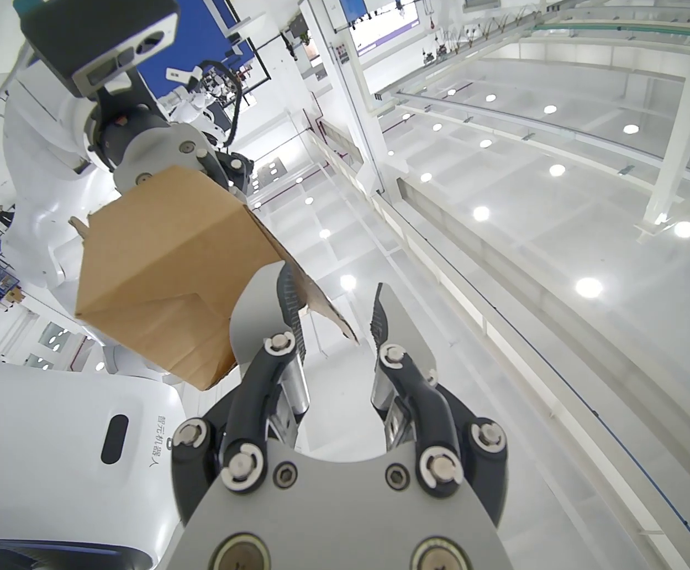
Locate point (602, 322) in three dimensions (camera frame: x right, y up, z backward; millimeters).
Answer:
(2999, -425, -2949)

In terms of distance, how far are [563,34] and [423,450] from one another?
25.885 ft

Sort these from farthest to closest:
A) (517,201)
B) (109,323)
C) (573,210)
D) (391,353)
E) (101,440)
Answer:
(517,201), (573,210), (101,440), (109,323), (391,353)

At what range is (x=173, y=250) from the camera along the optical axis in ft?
0.392

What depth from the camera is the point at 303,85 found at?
685.3 centimetres

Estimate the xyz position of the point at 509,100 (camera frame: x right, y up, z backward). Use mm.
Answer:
(3336, 3756, -5269)

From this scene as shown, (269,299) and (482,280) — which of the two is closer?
(269,299)

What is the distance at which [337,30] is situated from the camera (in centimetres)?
486.4

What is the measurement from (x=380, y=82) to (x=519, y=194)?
428.0 centimetres

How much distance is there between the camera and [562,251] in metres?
3.574

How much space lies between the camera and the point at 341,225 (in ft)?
22.911

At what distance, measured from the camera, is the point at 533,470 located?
2941mm

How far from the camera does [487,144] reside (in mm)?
5224

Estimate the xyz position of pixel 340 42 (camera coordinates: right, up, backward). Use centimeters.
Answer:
(-9.5, 472.2, -502.5)

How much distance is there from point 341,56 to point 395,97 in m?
1.652

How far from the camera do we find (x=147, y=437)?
0.366m

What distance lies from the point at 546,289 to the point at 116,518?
4404 millimetres

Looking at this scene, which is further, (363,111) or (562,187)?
(363,111)

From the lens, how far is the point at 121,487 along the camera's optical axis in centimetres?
31.1

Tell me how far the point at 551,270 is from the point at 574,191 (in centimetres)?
135.6

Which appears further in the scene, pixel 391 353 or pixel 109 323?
pixel 109 323

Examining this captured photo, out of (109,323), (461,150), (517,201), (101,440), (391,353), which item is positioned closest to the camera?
(391,353)

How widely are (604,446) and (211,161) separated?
12.149 feet
